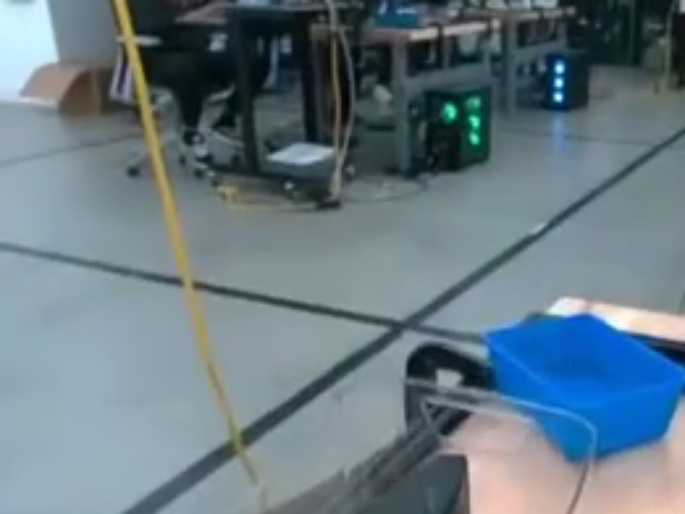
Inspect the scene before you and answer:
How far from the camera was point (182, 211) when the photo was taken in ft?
14.550

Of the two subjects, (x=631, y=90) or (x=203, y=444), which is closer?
(x=203, y=444)

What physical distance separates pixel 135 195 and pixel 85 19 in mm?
2424

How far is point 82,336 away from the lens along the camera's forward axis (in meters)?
3.019

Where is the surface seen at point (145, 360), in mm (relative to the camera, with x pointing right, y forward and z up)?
(-595, 2830, -331)

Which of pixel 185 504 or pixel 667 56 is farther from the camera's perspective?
pixel 667 56

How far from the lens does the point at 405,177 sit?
4858 millimetres

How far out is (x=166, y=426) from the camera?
7.908 feet

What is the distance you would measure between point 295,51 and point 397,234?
1.360 metres

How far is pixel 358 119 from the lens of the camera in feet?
16.333

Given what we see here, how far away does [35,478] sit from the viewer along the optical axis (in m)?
2.215

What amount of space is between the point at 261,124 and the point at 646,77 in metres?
2.703

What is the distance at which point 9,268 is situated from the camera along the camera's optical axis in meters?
3.719

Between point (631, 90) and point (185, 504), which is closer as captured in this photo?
point (185, 504)

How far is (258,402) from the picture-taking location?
2.499m

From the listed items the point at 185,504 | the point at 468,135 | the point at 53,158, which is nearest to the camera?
the point at 185,504

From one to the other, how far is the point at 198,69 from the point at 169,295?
1998mm

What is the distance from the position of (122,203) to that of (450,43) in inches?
82.39

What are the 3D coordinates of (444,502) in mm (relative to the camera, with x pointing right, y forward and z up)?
(11, 86, -25)

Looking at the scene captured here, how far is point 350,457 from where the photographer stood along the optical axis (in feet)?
7.127

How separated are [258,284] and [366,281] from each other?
41.2 cm

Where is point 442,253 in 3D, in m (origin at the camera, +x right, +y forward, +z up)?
(0.431, 3.636, 0.016)

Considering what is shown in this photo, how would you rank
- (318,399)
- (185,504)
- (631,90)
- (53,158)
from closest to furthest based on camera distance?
(185,504) → (318,399) → (53,158) → (631,90)
